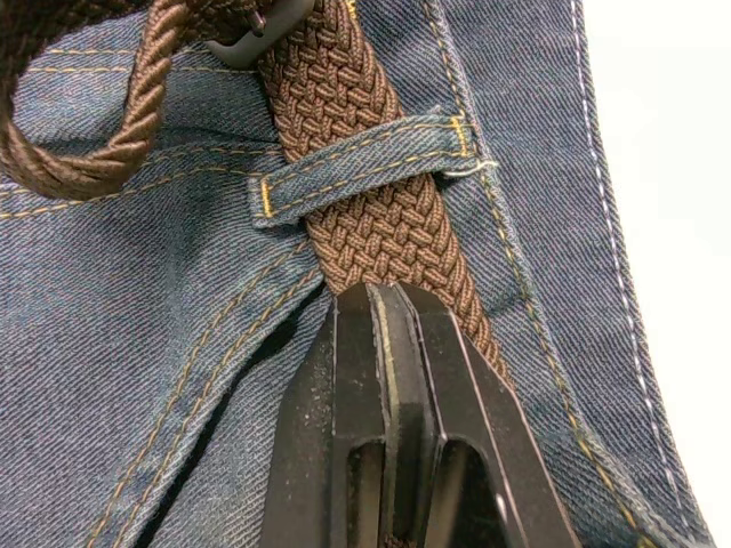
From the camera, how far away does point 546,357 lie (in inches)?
3.72

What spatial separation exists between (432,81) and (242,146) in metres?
0.047

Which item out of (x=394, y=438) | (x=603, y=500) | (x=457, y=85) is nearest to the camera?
(x=394, y=438)

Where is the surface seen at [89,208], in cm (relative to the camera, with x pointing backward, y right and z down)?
(-9.9, -6.1, -1.5)

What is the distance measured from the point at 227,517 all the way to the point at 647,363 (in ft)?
0.292

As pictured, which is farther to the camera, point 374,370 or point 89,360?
point 89,360

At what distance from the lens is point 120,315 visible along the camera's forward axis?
96mm

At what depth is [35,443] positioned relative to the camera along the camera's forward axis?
0.088 meters

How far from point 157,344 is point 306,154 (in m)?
0.052

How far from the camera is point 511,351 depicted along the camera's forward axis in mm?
96

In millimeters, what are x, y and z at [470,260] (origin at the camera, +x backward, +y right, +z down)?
(-102, 24, -3)

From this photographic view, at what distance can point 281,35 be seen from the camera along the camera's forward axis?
9.6 centimetres

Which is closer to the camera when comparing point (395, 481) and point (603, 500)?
point (395, 481)

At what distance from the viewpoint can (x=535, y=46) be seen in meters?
0.114

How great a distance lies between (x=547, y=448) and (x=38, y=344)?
0.348ft

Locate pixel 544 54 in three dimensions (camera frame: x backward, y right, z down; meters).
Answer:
(-0.114, 0.047, -0.056)

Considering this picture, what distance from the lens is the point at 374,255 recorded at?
0.318 feet

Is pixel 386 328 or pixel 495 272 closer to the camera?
pixel 386 328

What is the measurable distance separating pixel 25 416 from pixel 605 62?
0.513 ft

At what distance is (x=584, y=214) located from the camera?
0.342 feet

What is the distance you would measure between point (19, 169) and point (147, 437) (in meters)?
0.054

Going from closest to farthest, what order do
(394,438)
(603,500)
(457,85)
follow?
(394,438), (603,500), (457,85)

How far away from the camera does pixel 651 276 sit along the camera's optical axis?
100 millimetres
